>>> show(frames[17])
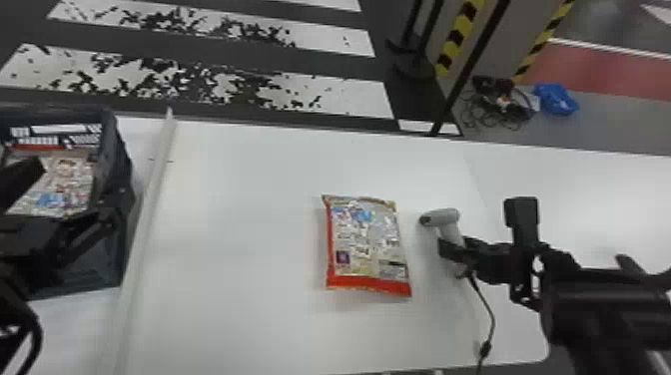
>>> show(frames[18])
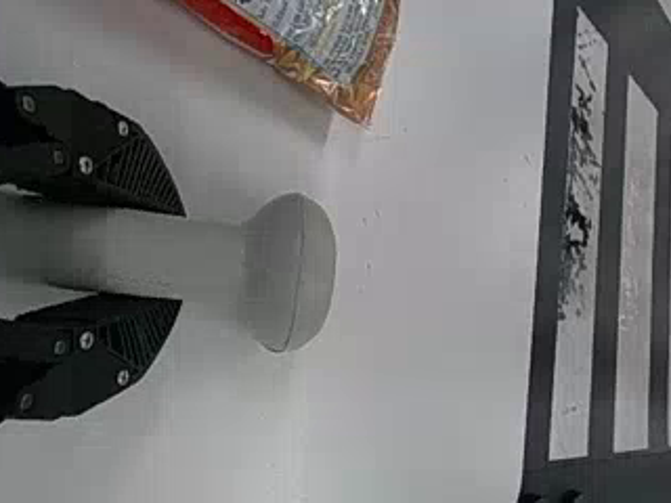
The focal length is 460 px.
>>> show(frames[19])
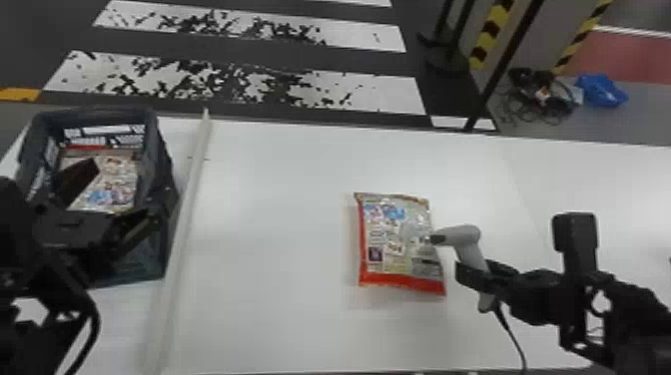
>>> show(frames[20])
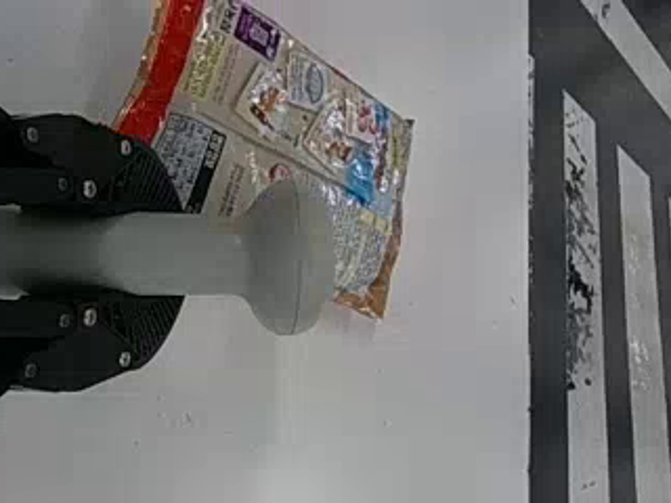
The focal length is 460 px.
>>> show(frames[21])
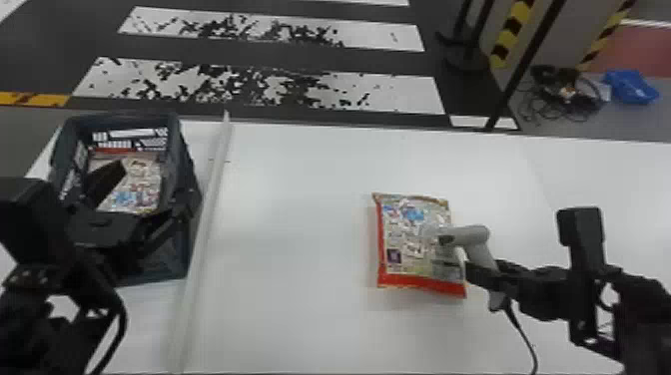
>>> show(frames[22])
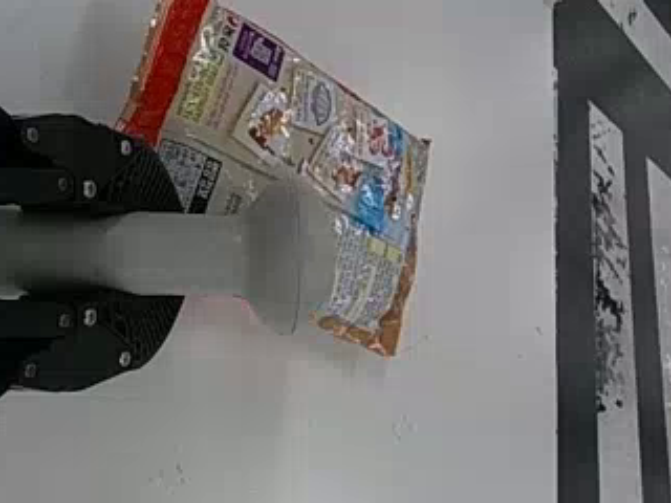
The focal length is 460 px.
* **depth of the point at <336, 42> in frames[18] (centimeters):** 23.6
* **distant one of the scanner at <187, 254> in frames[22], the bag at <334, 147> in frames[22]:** bag
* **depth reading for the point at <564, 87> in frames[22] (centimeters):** 238.0
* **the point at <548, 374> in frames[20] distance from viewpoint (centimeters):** 202.0
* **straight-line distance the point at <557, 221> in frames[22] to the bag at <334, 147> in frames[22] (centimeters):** 205.9
